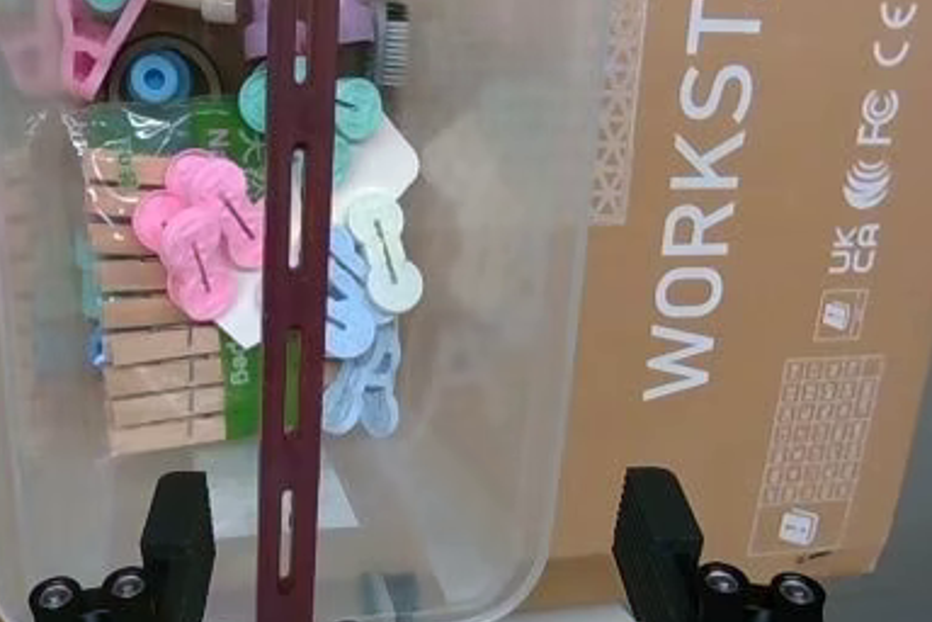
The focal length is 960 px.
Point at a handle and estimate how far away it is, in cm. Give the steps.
Pixel: (287, 256)
Opposite edges: (264, 246), (329, 248)
Size in the image = sqrt((329 - 264)**2 + (248 - 246)**2) = 65 px
True size ~ 1.8 cm
Distance = focal length * true size / size in the image = 960 * 1.8 / 65 = 26.6 cm
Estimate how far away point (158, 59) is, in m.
0.368
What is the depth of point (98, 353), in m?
0.401
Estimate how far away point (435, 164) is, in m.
0.432
